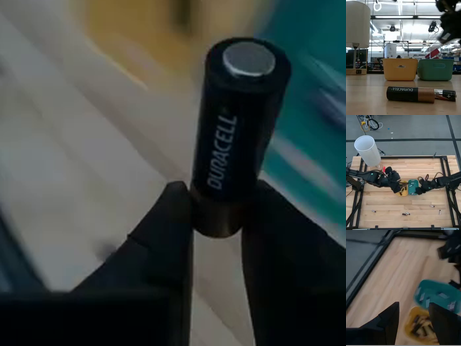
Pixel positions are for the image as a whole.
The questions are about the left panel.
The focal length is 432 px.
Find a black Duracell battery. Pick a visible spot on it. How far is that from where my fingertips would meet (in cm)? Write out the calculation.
Where the fingertips would meet: at (214, 199), depth: about 10.9 cm
Black Duracell battery: at (234, 134), depth: about 7.6 cm
Ahead = object depth - fingertip depth = 7.6 - 10.9 = -3.3 cm
Right of the fingertips: about 0.0 cm
Down from the fingertips: about -1.7 cm
Straight-line distance = sqrt(ahead^2 + right^2 + down^2) = sqrt((-3.3)^2 + 0.0^2 + (-1.7)^2) = 3.7 cm
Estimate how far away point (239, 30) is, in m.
0.227
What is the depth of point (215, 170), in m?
0.084
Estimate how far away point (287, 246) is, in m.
0.072
